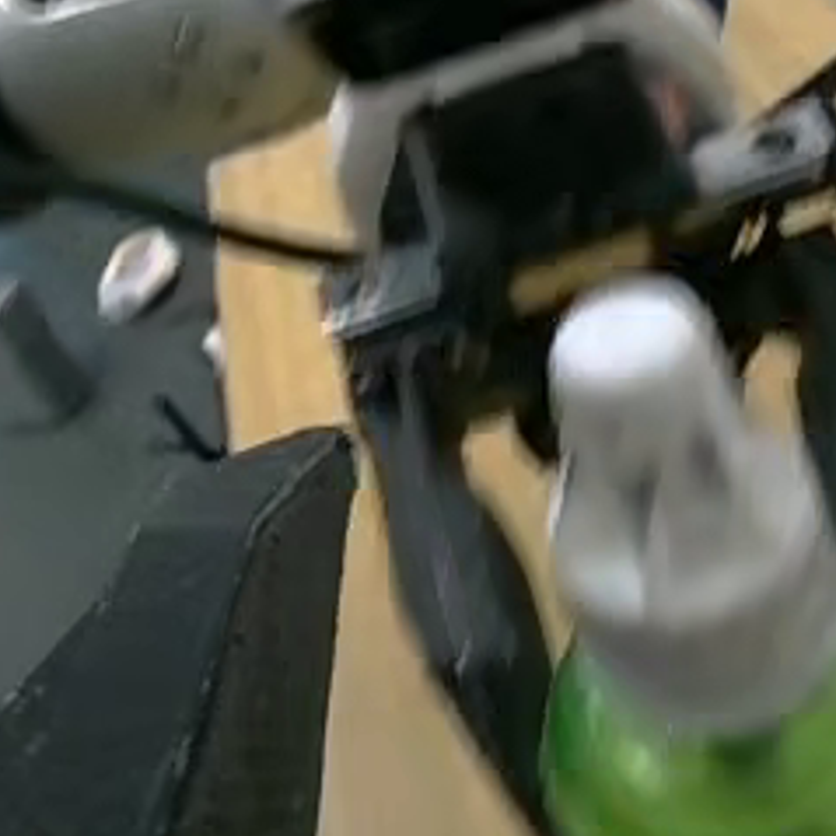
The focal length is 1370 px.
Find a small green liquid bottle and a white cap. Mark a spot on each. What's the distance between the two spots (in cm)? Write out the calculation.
Small green liquid bottle: pixel (753, 785), depth ≈ 13.0 cm
White cap: pixel (701, 564), depth ≈ 11.8 cm
Difference across the image ≈ 2.4 cm
Depth difference = 13.0 - 11.8 = 1.2 cm
Distance = √(difference across the image² + depth difference²) = √(2.4² + 1.2²) = 2.7 cm
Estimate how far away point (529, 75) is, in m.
0.18
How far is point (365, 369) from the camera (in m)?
0.18
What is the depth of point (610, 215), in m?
0.18
